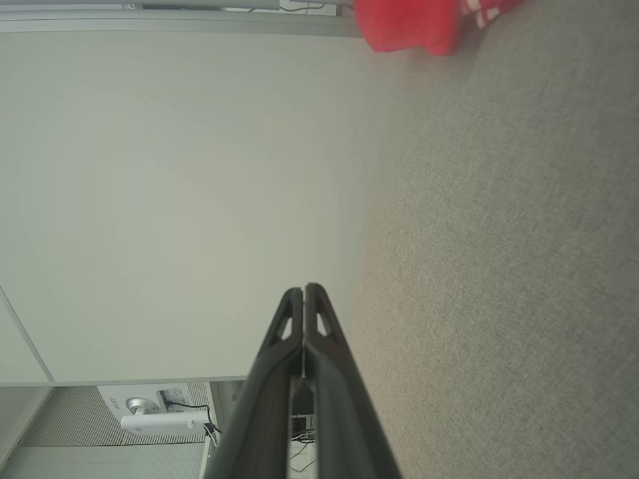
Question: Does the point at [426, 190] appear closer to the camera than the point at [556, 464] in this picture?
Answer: No

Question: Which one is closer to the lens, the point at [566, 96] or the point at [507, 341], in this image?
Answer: point at [566, 96]

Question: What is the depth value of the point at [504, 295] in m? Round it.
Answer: 0.19

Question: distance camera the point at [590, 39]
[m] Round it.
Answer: 0.15

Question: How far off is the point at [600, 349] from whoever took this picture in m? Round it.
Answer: 0.13

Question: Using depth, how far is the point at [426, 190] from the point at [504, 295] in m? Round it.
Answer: 0.12

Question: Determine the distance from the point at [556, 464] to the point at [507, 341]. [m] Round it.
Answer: 0.06

